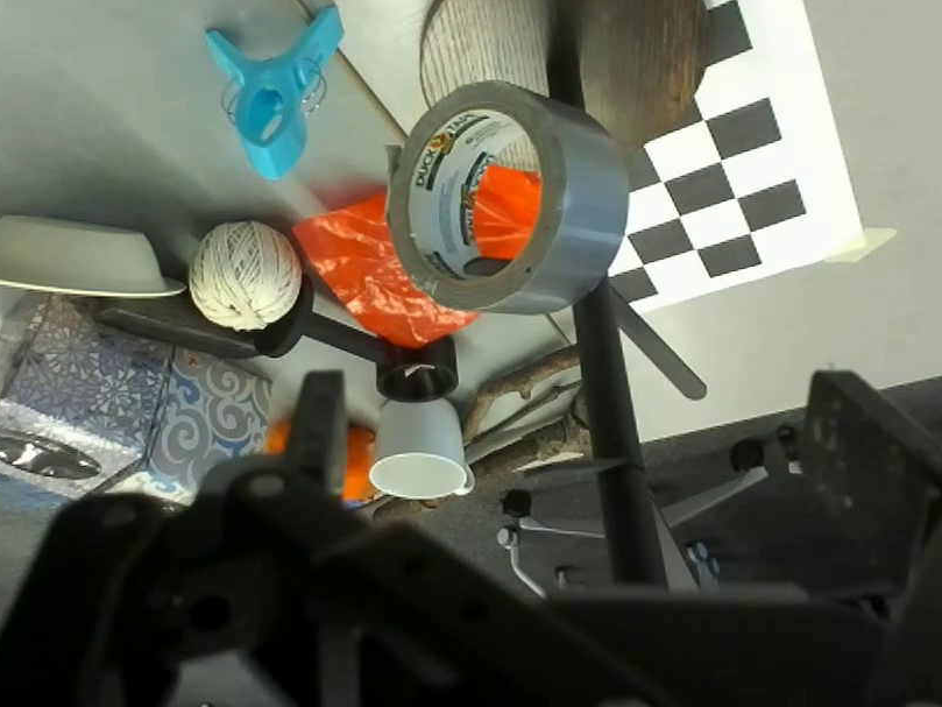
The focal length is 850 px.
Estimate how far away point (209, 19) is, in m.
0.51
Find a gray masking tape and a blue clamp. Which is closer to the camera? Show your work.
Gray masking tape: pixel (488, 114), depth ≈ 38.8 cm
Blue clamp: pixel (276, 82), depth ≈ 46.5 cm
Depths: 38.8 < 46.5
Closer to the camera: gray masking tape
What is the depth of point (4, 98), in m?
0.56
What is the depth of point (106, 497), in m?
0.11
